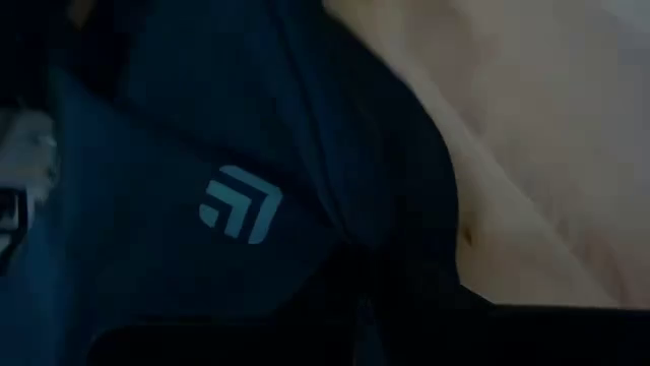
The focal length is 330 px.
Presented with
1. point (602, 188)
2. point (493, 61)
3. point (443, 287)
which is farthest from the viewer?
point (493, 61)

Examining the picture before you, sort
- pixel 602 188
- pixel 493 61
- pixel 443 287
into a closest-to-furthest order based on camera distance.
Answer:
pixel 443 287
pixel 602 188
pixel 493 61

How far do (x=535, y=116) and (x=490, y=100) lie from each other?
2.9cm

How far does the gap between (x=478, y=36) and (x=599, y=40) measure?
0.067 m

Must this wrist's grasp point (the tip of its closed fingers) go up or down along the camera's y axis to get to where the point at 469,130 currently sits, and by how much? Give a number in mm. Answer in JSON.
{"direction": "up", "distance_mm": 56}

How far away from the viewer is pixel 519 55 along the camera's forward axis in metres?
0.207

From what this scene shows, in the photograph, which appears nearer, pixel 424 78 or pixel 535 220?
pixel 535 220

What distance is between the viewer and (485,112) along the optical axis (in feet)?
0.699

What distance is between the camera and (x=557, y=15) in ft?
0.654

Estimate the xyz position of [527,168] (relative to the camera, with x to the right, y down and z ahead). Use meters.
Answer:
(0.120, -0.011, 0.195)

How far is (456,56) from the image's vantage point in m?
0.230

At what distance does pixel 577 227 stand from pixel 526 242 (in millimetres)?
26

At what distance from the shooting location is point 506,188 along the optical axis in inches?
7.85

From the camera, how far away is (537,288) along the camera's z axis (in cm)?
18.2

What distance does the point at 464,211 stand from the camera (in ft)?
0.688

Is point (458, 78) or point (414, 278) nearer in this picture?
point (414, 278)

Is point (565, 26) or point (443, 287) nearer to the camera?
point (443, 287)

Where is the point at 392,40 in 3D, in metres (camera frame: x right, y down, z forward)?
(0.052, -0.116, 0.260)

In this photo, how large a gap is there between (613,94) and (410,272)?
0.617 feet

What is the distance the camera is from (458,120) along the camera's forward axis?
22.2 cm

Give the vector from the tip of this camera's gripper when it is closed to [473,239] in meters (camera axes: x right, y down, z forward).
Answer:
(0.081, 0.014, 0.095)

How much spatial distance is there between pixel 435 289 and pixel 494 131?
6.91 inches

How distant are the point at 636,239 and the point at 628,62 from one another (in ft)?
0.313

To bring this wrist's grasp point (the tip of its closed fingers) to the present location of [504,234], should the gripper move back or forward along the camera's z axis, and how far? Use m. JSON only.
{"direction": "forward", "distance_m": 0.087}

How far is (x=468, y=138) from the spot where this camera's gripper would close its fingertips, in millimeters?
144

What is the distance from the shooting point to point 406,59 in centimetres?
25.0

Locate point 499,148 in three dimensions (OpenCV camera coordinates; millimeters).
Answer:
(108, -23, 205)
